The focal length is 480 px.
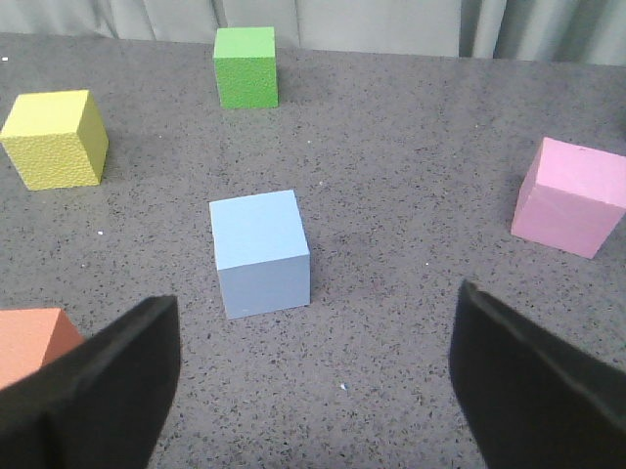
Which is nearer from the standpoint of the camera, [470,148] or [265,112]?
[470,148]

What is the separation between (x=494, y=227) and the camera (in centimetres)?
40.5

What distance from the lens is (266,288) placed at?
325 mm

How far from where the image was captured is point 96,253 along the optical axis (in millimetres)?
383

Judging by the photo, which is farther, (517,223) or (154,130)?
(154,130)

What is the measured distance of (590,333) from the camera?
0.337 metres

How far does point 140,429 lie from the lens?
8.9 centimetres

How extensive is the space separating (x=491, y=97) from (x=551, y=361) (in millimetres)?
507

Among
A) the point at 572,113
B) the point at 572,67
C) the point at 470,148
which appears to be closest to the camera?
the point at 470,148

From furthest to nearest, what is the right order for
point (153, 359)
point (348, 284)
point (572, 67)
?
point (572, 67)
point (348, 284)
point (153, 359)

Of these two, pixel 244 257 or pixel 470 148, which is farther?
pixel 470 148

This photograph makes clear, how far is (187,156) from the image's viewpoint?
1.523ft

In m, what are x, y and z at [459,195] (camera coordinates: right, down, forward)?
(0.130, -0.015, 0.430)

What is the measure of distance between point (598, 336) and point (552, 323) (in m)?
0.030

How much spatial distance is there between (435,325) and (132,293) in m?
0.223

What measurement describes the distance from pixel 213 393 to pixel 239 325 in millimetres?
49

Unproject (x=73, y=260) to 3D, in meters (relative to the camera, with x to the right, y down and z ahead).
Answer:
(-0.188, 0.037, 0.378)

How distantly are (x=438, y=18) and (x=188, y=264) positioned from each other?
40.9 centimetres

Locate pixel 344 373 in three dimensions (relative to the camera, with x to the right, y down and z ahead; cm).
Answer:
(2.0, 10.6, 31.8)

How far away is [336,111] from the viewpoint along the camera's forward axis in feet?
1.689

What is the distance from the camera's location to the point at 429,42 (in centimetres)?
58.7

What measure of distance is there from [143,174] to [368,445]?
0.303 metres

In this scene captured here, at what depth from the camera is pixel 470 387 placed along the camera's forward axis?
3.96 inches
